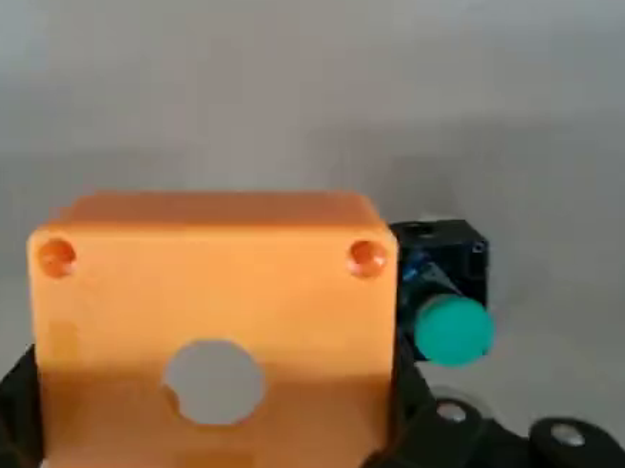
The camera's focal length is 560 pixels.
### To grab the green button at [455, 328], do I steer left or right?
Right for the green button at [455, 328].

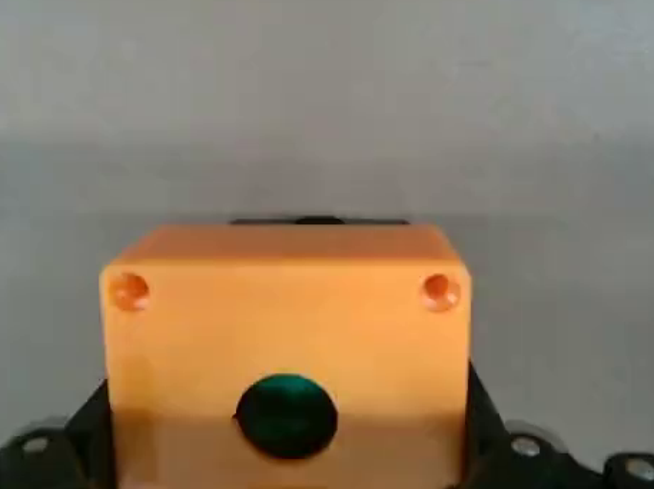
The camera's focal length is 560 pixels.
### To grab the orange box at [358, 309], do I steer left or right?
Right for the orange box at [358, 309].

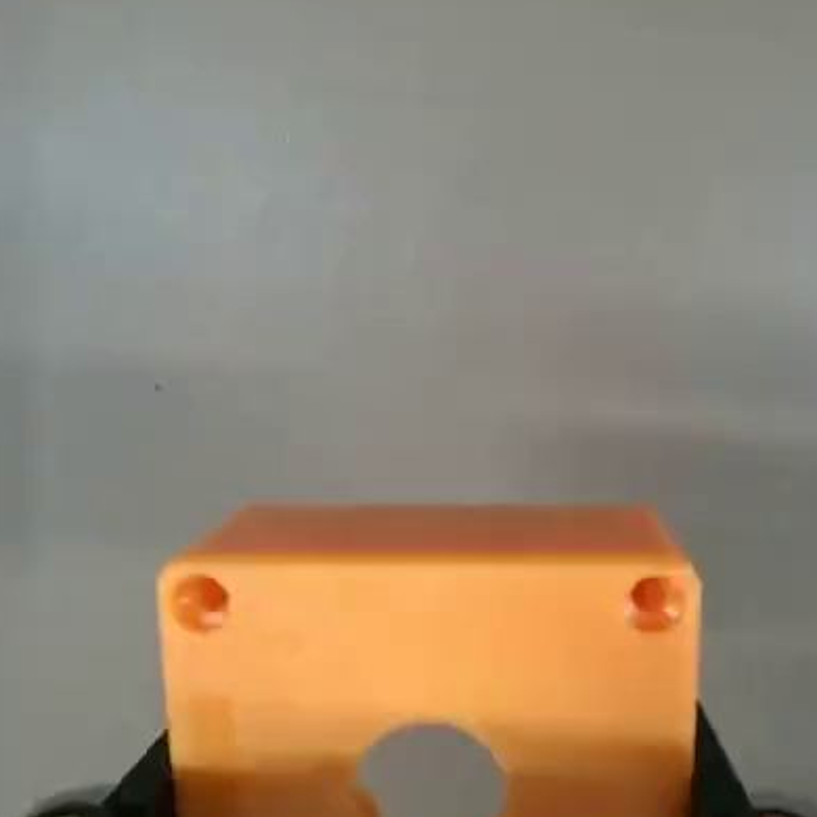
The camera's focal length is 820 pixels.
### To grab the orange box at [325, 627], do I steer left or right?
Left for the orange box at [325, 627].

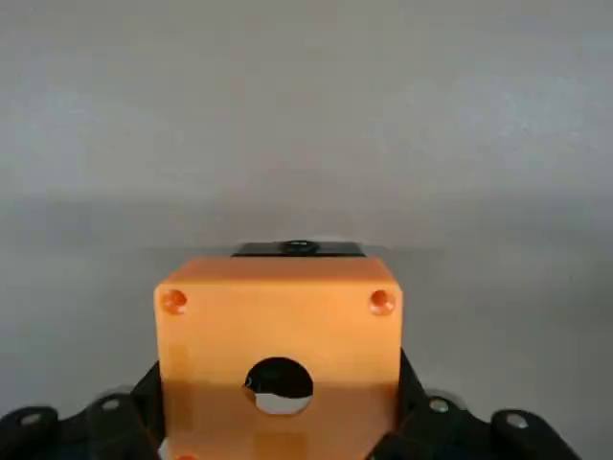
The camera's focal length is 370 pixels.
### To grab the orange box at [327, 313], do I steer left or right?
Right for the orange box at [327, 313].

